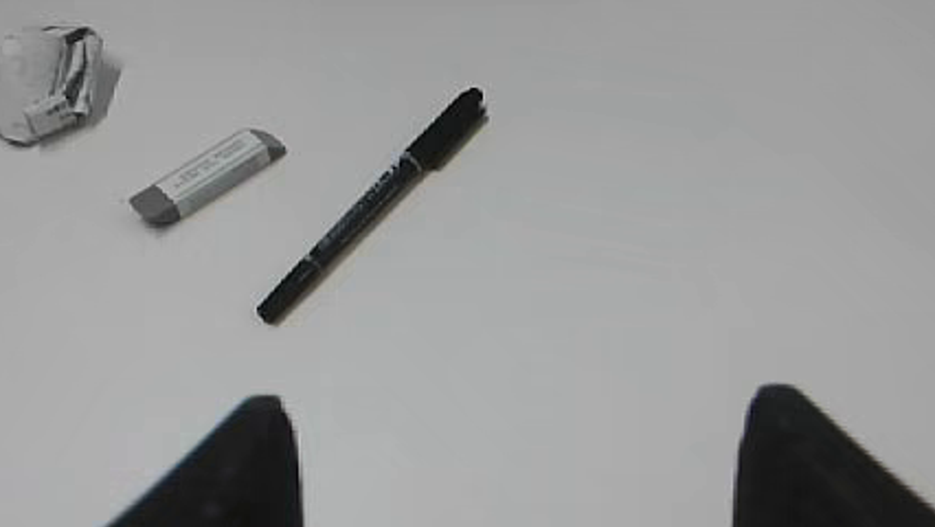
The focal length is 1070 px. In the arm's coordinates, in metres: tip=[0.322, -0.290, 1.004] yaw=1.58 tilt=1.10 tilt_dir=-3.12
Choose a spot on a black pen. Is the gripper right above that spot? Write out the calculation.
Black pen: pixel (440, 139)
Spot straight below the gripper: below the image
Gap right in the image ≈ -0.035 m
Gap up in the image ≈ 0.259 m
Image right, in the arm's axes = (cos(yaw), sin(yaw)) = (cos(1.58), sin(1.58)) = (-0.009, 1.000)
Image up, in the arm's axes = (-sin(yaw), cos(yaw)) = (-1.000, -0.009)
Move = gap right · image right + gap up · image up = -0.035 · (-0.009, 1.000) + 0.259 · (-1.000, -0.009) = (-0.259, -0.037) m
Goal = tip + move = (0.322, -0.290) + (-0.259, -0.037) = (0.063, -0.327) m
Distance to move = √((-0.259)² + (-0.037)²) = 0.262 m
Lined up (within 0.02 m)? 0.262 ≥ 0.02, so no
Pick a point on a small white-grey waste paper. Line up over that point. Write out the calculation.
Small white-grey waste paper: pixel (40, 73)
Spot straight below the gripper: below the image
Gap right in the image ≈ -0.201 m
Gap up in the image ≈ 0.288 m
Image right, in the arm's axes = (cos(yaw), sin(yaw)) = (cos(1.58), sin(1.58)) = (-0.009, 1.000)
Image up, in the arm's axes = (-sin(yaw), cos(yaw)) = (-1.000, -0.009)
Move = gap right · image right + gap up · image up = -0.201 · (-0.009, 1.000) + 0.288 · (-1.000, -0.009) = (-0.286, -0.204) m
Goal = tip + move = (0.322, -0.290) + (-0.286, -0.204) = (0.036, -0.494) m
Distance to move = √((-0.286)² + (-0.204)²) = 0.351 m
Lined up to begin with (within 0.02 m)? 0.351 ≥ 0.02, so no
